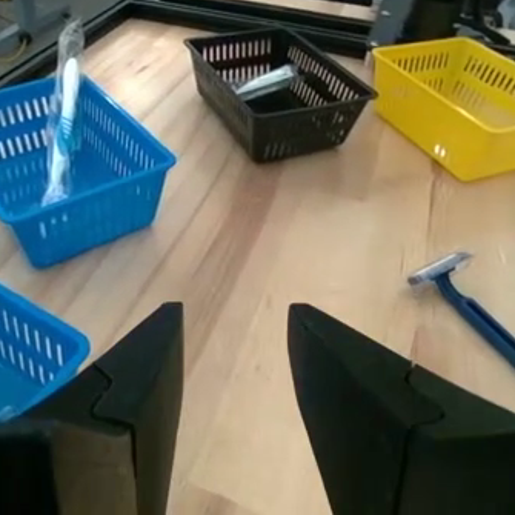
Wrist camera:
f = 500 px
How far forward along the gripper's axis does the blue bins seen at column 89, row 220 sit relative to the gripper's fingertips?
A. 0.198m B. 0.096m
A.
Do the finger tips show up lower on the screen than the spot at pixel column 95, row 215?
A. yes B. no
A.
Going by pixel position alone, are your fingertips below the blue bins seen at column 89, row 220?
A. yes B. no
A.
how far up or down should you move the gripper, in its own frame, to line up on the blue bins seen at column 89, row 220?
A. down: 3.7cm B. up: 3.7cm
A.
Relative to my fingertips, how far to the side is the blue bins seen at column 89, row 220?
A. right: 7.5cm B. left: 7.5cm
B.
